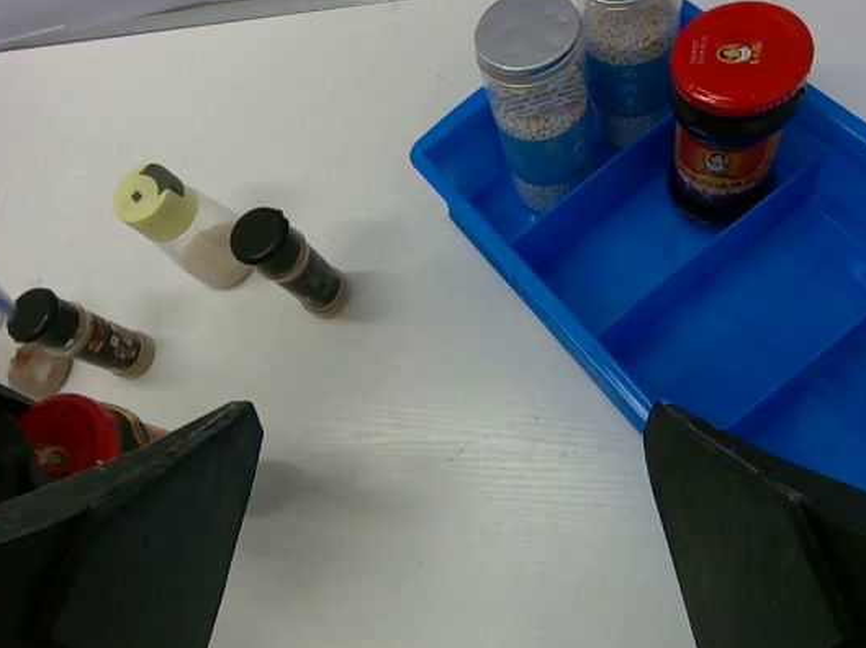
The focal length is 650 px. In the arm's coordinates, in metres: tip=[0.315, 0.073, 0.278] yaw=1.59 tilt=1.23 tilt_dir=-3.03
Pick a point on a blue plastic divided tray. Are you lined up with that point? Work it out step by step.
Blue plastic divided tray: at (470, 179)
Going straight down, the gripper lands at: (573, 508)
Gap right in the image ≈ -0.055 m
Gap up in the image ≈ 0.227 m
Image right, in the arm's axes = (cos(yaw), sin(yaw)) = (cos(1.59), sin(1.59)) = (-0.019, 1.000)
Image up, in the arm's axes = (-sin(yaw), cos(yaw)) = (-1.000, -0.019)
Move = gap right × image right + gap up × image up = -0.055 × (-0.019, 1.000) + 0.227 × (-1.000, -0.019) = (-0.226, -0.059) m
New position = tip + move = (0.315, 0.073) + (-0.226, -0.059) = (0.089, 0.014) m
Length of the move = √((-0.226)² + (-0.059)²) = 0.234 m
Lined up (within 0.02 m)? 0.234 ≥ 0.02, so no
